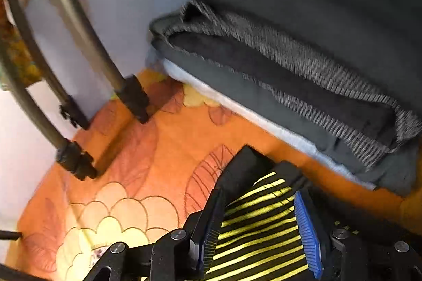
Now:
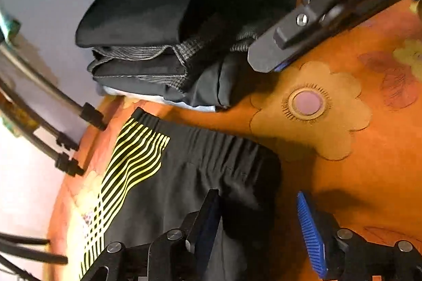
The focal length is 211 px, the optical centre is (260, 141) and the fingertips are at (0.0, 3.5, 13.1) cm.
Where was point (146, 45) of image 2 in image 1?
[354, 73]
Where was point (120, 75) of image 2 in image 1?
[226, 67]
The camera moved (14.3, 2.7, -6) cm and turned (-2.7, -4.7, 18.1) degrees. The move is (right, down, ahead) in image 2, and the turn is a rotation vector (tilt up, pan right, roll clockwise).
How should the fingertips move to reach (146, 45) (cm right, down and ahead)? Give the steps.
Same point in image 1: (354, 73)
Lens distortion: too large to triangulate
Depth by eye ≈ 14.9 cm
Right of the camera ≈ -9.9 cm
Down from the camera ≈ -8.2 cm
Offset = (right, down, depth) − fingertips = (-9.9, -8.2, 14.9) − (0.0, 3.5, 13.1) = (-9.9, -11.7, 1.8) cm
Between the fingers? no
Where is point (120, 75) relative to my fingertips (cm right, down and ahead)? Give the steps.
Same point in image 1: (226, 67)
Lens distortion: too large to triangulate
Depth by eye ≈ 20.7 cm
Right of the camera ≈ -17.2 cm
Down from the camera ≈ -8.0 cm
Offset = (right, down, depth) − fingertips = (-17.2, -8.0, 20.7) − (0.0, 3.5, 13.1) = (-17.2, -11.5, 7.6) cm
Between the fingers? no
